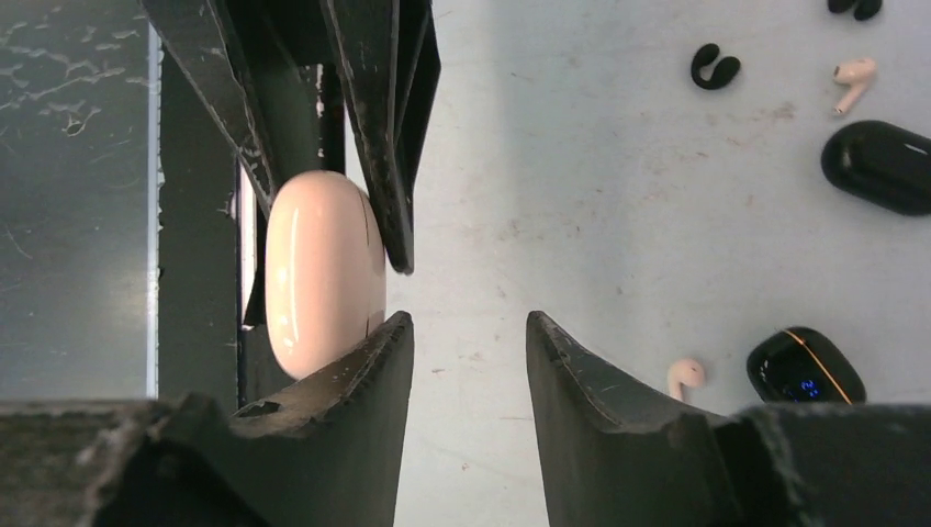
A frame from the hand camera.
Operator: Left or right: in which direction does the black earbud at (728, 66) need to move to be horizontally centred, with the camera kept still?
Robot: left
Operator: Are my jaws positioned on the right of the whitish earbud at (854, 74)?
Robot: no
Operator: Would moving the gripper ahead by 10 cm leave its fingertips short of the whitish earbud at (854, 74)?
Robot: yes
